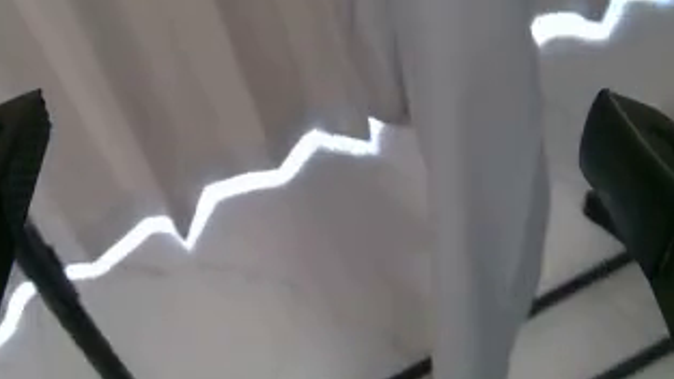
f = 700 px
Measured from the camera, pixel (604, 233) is 4 ft away.
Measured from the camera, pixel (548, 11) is 5 ft away.
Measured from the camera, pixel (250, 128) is 4 ft away.
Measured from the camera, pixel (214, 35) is 4 ft away.
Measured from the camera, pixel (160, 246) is 4 ft away.
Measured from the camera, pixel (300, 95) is 5 ft away.
